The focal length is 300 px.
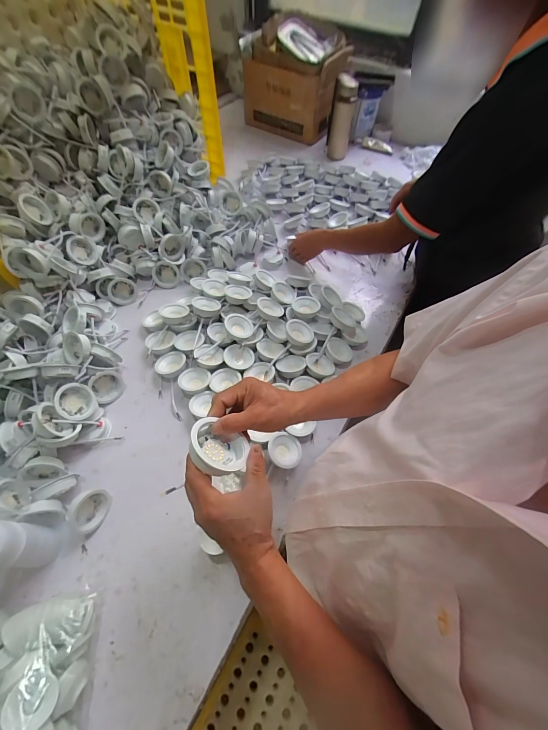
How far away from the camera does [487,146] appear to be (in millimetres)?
508

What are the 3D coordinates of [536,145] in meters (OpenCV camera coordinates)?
(0.447, -0.375, 0.508)

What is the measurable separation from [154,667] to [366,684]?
0.391 meters

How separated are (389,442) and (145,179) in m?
0.959

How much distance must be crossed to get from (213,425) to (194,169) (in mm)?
937

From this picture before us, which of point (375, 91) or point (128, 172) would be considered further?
point (375, 91)

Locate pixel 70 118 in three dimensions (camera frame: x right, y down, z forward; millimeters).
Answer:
(-538, -653, 791)

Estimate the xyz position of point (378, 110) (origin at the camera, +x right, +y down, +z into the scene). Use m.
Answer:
(0.417, -1.015, 1.190)

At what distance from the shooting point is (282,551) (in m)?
0.543

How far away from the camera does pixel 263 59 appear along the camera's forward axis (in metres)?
1.249

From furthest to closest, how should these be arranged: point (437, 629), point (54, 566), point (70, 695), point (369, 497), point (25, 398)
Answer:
point (25, 398)
point (54, 566)
point (70, 695)
point (369, 497)
point (437, 629)

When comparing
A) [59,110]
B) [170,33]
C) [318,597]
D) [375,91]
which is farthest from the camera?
[375,91]

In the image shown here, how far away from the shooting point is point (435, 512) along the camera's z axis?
0.211 meters

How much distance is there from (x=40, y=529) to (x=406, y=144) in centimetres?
171.9

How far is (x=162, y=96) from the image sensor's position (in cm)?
93.4

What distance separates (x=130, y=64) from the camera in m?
0.898

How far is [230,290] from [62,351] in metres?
0.406

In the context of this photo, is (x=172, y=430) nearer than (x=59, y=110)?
Yes

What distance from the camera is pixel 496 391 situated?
0.678 ft

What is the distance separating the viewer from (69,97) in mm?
786

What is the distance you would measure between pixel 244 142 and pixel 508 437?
1828 mm

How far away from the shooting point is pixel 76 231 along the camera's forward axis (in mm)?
762

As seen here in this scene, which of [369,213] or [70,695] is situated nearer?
[70,695]
